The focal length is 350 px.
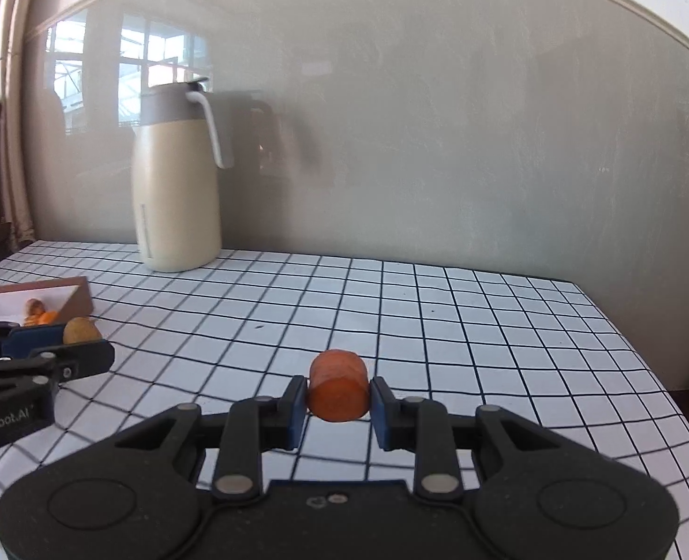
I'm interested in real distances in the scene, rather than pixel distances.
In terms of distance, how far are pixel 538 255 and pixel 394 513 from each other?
0.576 m

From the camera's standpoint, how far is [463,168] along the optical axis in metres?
0.490

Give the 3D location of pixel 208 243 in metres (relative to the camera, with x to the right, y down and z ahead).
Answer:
(-0.196, -0.054, 0.481)

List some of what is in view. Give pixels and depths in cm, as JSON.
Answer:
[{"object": "orange cylindrical chunk", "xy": [339, 392], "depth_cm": 12.7}]

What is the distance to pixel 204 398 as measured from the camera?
9.97 inches

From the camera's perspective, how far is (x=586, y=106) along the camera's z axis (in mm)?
412

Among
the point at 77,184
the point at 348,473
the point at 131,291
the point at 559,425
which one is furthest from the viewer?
the point at 77,184

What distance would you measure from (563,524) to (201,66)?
64.3 cm

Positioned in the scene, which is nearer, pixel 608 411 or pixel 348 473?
pixel 348 473

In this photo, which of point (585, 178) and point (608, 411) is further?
point (585, 178)

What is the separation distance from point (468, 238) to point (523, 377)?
0.949 ft

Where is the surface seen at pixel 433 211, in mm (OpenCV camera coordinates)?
(137, -107, 522)

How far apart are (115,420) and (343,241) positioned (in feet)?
1.387

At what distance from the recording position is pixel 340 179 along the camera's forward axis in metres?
0.522

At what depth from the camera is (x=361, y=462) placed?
209 millimetres

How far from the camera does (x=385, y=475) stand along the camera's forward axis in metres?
0.199

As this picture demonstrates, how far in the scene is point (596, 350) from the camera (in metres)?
0.326

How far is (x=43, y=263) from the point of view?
48.4 centimetres
